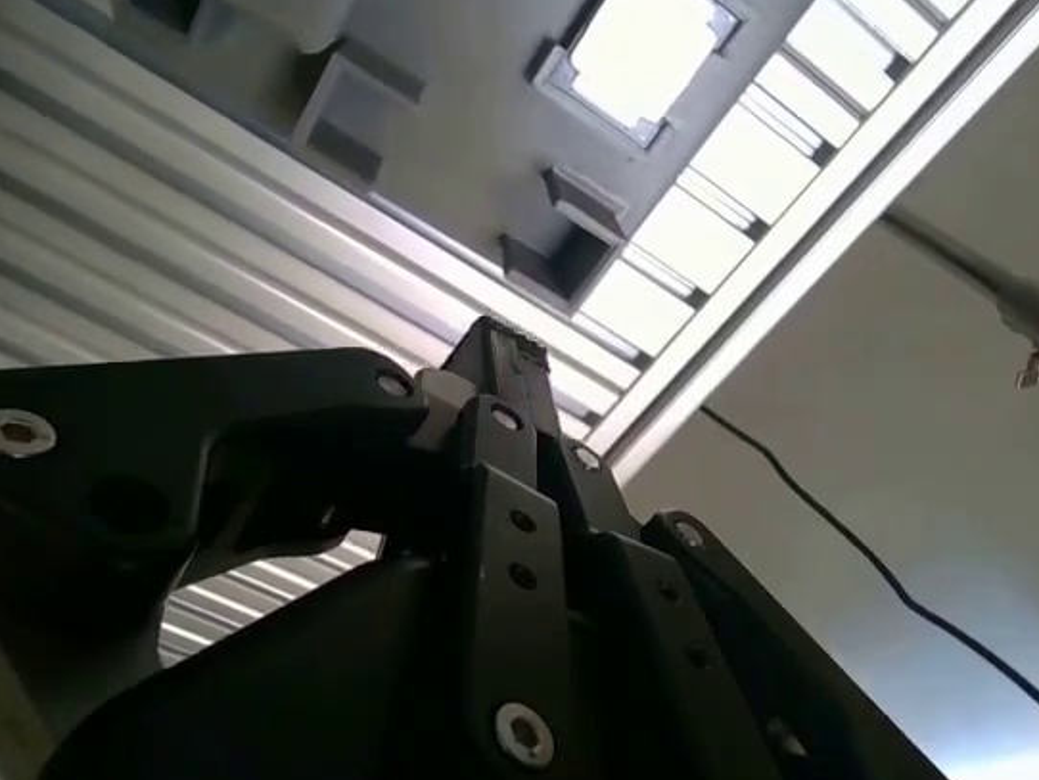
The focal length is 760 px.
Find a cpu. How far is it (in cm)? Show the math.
Pixel: (639, 39)
Edge pixels: (592, 15), (687, 83)
Apparent size = √((687 - 592)² + (83 - 15)²) = 117 px
Real size ≈ 4.3 cm
Depth = focal length · real size / apparent size = 760 · 4.3 / 117 = 27.9 cm
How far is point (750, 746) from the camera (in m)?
0.073
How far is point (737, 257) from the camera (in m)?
0.340
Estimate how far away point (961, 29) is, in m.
0.292
